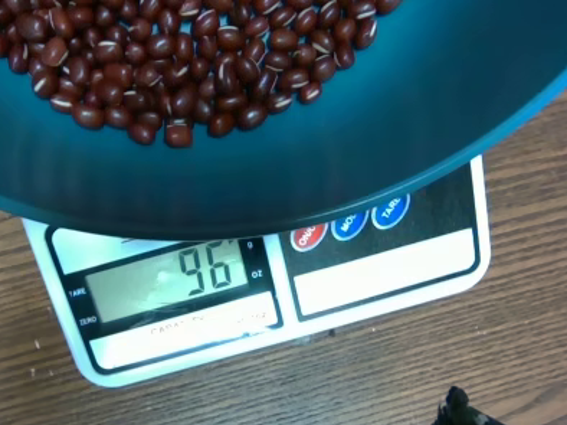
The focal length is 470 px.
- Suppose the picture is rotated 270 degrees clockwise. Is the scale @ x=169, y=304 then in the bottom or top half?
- Bottom.
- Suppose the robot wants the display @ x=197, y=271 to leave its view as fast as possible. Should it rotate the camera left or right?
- Right.
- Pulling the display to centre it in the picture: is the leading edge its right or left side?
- Right.
